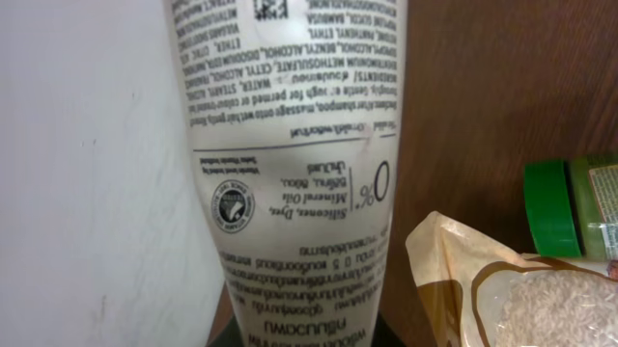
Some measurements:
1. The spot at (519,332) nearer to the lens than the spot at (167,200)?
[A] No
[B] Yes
[B]
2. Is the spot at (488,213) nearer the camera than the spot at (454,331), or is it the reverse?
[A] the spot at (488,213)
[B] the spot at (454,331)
[B]
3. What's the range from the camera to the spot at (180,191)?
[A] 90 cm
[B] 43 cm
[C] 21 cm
[B]
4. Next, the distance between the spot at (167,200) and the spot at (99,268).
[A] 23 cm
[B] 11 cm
[B]
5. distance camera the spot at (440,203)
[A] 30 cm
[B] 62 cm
[A]
